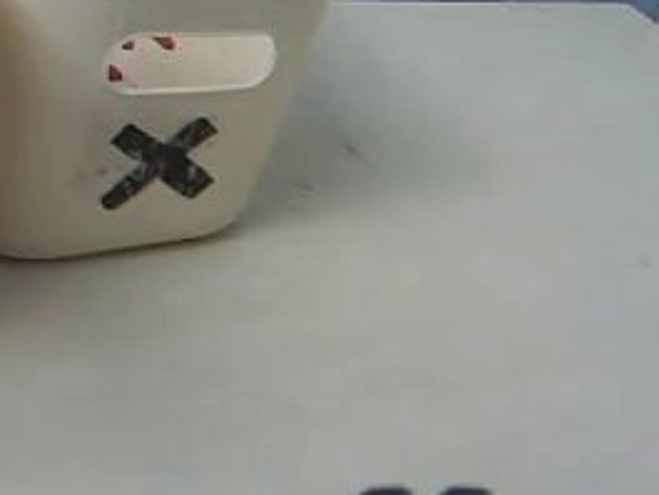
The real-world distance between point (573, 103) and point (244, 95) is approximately fifteen inches.
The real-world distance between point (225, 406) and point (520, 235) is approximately ten inches.
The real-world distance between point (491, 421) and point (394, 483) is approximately three inches.
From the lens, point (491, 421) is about twenty-one inches away.
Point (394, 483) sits nineteen inches from the camera.
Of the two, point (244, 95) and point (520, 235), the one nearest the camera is point (244, 95).
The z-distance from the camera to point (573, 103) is thirty-four inches.
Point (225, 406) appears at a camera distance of twenty inches.
